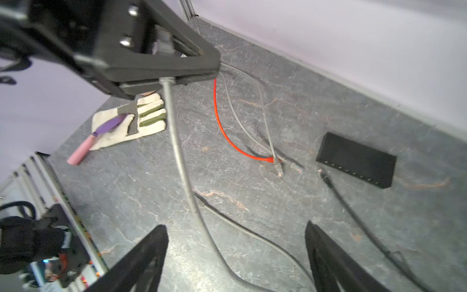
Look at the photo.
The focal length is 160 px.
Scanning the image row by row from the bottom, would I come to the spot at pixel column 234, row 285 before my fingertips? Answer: yes
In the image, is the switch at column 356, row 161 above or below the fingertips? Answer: above
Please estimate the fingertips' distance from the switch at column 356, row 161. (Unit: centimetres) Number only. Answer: 36.5
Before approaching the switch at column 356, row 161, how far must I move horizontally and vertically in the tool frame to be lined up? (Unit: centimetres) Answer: 26.1 to the right, then 10.9 down
